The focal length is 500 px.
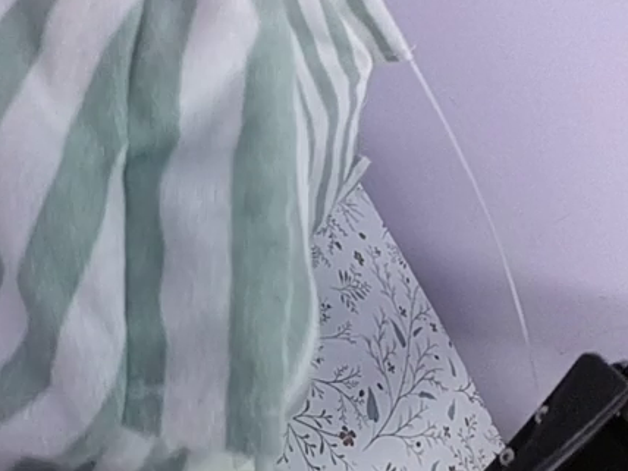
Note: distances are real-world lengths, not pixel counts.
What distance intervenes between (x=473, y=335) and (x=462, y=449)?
0.18 m

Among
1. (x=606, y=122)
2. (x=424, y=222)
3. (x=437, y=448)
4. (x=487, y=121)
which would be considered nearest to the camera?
(x=437, y=448)

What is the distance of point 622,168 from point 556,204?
0.307ft

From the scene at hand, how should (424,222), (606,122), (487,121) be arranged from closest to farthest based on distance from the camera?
(606,122) → (487,121) → (424,222)

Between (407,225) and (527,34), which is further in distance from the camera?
(407,225)

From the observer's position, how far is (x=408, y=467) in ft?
1.36

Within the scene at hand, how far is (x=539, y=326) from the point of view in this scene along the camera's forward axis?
586 mm

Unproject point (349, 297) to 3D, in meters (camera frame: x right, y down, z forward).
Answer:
(0.035, 0.060, 0.485)

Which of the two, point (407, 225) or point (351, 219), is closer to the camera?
point (351, 219)

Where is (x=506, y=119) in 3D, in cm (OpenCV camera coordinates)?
(23.7, -14.2, 57.3)

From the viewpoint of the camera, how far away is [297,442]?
0.34m

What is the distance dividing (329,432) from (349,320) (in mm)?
123

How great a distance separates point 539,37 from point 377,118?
24.1cm

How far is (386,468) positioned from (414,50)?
1.636 feet

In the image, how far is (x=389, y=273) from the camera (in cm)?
56.7

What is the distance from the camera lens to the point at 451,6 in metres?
0.58

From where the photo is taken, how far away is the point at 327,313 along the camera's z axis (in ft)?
1.46

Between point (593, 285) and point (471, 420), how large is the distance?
8.60 inches

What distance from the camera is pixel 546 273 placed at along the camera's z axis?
57.3cm

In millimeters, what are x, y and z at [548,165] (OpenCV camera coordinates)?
(281, -86, 554)

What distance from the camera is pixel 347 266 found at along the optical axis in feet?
1.67

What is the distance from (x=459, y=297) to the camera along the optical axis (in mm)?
637
